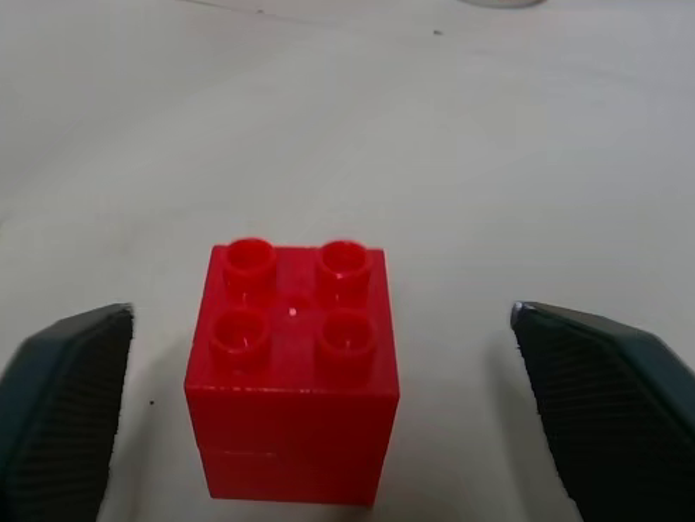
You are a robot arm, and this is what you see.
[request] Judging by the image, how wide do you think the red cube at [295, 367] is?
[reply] 0.031 m.
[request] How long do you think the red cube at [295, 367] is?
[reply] 0.046 m.
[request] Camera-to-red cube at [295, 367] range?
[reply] 0.083 m.
